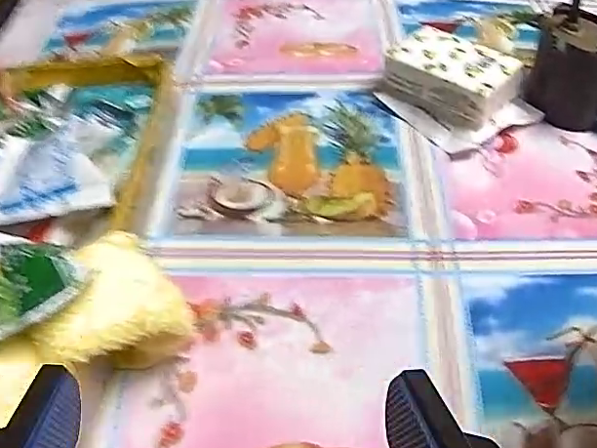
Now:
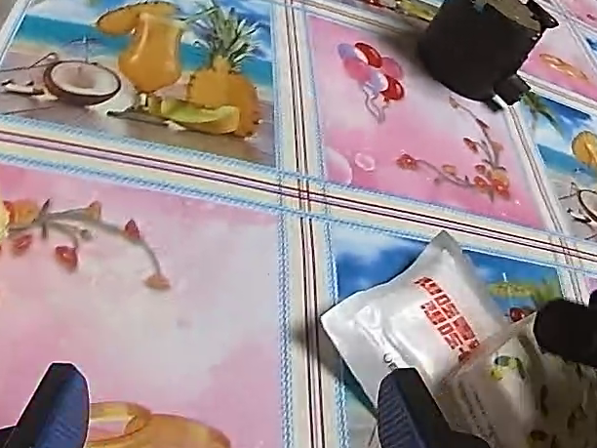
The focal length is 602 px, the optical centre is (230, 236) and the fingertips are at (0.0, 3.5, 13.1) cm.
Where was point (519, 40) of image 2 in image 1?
out of view
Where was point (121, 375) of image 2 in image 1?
[298, 422]
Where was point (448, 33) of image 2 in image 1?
[542, 79]
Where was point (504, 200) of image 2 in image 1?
out of view
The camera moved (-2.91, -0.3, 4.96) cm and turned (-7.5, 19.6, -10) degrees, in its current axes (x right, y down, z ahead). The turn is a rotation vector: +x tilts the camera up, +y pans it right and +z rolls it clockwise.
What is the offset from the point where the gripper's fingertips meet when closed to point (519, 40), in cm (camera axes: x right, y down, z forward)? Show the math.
In image 1: out of view, so can't triangulate
Estimated depth ≈ 28.6 cm
Right of the camera ≈ 15.6 cm
Down from the camera ≈ -10.6 cm
From the fingertips = (right, down, depth) - fingertips = (15.6, -10.6, 28.6) - (0.0, 3.5, 13.1) = (15.6, -14.1, 15.5) cm
Between the fingers? no
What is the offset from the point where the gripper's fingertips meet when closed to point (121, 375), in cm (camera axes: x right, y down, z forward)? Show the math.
In image 1: (298, 422)
Lens distortion: too large to triangulate
Estimated depth ≈ 17.6 cm
Right of the camera ≈ -3.3 cm
Down from the camera ≈ 4.2 cm
From the fingertips = (right, down, depth) - fingertips = (-3.3, 4.2, 17.6) - (0.0, 3.5, 13.1) = (-3.3, 0.7, 4.5) cm
Between the fingers? no
